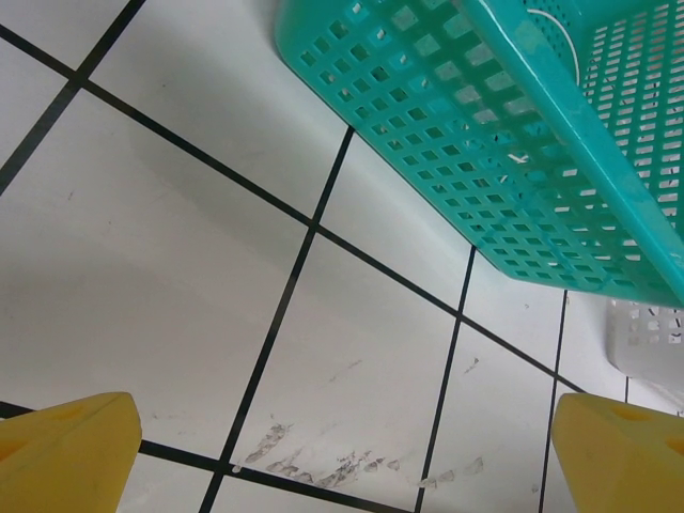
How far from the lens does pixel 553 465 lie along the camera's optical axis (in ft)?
0.846

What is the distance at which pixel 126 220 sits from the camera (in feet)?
0.465

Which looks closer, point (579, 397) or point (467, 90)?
point (579, 397)

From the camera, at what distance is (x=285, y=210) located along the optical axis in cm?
17.8

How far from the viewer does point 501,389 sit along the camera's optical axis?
0.241m

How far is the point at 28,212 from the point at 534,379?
0.269 metres

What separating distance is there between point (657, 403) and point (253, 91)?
0.404m

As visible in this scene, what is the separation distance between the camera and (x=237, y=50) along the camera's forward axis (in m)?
0.176

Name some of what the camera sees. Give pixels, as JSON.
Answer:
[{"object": "teal plastic mesh basket", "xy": [481, 117]}]

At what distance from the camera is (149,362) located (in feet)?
0.457

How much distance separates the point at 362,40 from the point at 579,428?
0.131 meters

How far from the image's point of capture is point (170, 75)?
15.8 centimetres

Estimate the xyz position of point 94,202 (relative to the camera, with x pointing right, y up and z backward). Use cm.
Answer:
(-8.0, 1.8, -13.7)

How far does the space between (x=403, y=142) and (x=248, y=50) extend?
77 millimetres

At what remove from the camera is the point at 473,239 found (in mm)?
232

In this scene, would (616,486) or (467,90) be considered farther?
(467,90)

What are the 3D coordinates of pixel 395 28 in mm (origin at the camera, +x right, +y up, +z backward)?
(18, 72, -132)
